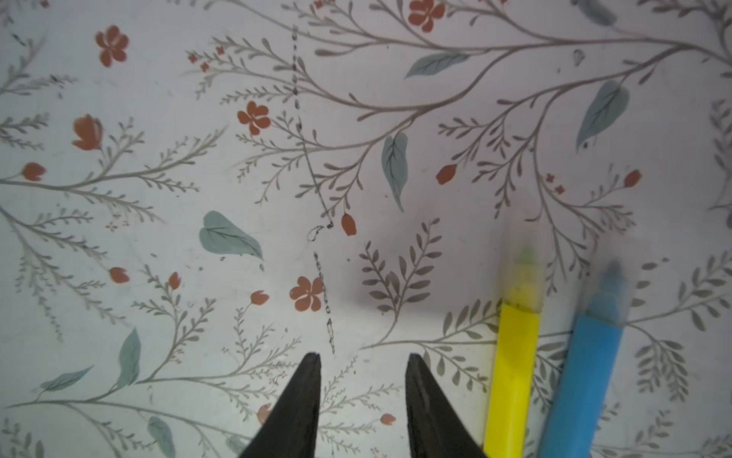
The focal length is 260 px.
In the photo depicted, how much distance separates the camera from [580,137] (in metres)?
0.116

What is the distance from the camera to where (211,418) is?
12.6 cm

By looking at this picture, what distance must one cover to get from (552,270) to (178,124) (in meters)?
0.187

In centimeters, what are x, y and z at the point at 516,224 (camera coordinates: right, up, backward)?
(7.1, -0.1, -11.9)

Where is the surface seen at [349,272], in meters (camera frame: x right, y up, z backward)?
(-0.007, -0.022, -0.122)

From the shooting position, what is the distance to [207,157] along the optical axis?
0.396ft

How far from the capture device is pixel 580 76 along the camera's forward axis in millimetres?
115

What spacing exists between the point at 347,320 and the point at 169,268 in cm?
8.9

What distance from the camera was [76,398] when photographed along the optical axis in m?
0.127

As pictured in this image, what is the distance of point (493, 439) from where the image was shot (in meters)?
0.118

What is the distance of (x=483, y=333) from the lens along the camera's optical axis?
0.121 metres

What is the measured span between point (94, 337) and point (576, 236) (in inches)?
9.31

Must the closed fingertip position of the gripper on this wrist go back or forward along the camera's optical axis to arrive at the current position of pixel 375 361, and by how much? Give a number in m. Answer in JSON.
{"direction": "forward", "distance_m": 0.029}

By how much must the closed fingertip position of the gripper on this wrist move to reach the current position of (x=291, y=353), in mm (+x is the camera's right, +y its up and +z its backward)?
(-34, -9, -30)

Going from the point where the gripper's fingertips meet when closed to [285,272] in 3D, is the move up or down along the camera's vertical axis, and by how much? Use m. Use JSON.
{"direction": "up", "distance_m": 0.028}

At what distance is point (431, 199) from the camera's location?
11.9cm

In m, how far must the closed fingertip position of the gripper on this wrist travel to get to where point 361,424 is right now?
0.051

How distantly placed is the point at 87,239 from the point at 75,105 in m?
0.060

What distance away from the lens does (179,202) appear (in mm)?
122

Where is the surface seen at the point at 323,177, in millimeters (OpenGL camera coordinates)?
(-19, 20, -120)

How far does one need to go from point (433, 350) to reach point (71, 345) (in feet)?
0.584

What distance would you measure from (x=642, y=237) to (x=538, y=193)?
5.2cm
